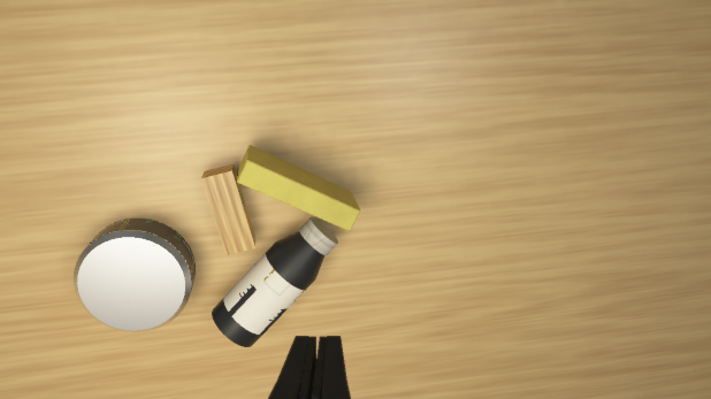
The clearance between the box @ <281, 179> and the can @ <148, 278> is 7.3 cm.
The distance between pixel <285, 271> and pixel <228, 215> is 6.1 cm.
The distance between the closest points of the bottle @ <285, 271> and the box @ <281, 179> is 1.1 cm.
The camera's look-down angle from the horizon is 70 deg.
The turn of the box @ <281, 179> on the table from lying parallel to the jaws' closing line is 28 deg.
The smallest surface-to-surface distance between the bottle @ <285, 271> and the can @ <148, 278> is 2.2 cm.
